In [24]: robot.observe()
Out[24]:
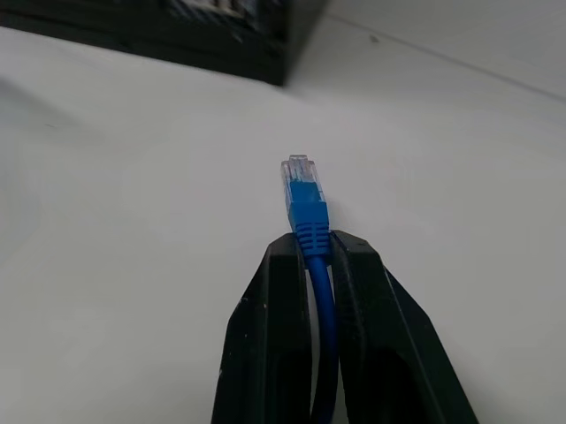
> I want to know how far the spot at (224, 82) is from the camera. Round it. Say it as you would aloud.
Nineteen centimetres
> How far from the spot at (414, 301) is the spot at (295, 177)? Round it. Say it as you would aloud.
Five centimetres
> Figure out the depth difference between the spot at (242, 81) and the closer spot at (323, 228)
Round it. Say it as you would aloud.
Ten centimetres
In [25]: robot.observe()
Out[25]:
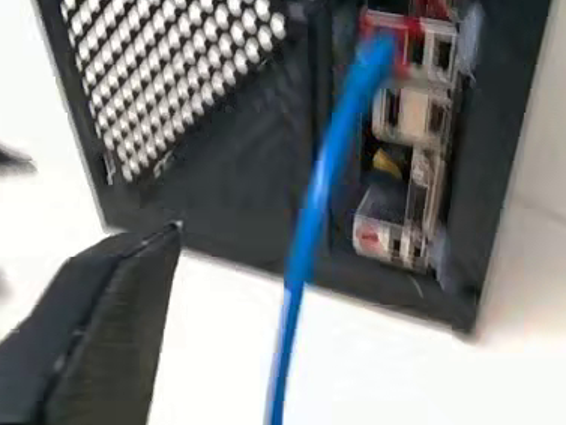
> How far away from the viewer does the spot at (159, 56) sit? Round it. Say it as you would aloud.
Twenty-three centimetres
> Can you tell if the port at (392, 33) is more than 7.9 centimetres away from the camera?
Yep
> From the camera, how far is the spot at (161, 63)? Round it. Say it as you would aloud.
Twenty-three centimetres
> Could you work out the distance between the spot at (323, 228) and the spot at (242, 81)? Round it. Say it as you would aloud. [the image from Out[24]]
Thirteen centimetres
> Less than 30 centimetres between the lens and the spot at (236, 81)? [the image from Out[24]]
Yep
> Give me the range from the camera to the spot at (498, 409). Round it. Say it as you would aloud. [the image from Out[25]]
Twenty-two centimetres
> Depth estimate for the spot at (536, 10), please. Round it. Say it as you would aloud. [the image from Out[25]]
Sixteen centimetres
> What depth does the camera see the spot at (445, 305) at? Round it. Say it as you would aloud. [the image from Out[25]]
Twenty-five centimetres
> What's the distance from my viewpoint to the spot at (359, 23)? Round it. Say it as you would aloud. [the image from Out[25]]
Nineteen centimetres
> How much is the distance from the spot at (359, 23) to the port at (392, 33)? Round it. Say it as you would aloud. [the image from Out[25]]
One centimetre
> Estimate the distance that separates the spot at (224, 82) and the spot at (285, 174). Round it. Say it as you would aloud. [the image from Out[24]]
Eleven centimetres
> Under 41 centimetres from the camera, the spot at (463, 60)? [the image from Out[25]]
Yep
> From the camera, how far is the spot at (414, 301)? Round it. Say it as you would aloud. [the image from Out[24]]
Seven centimetres
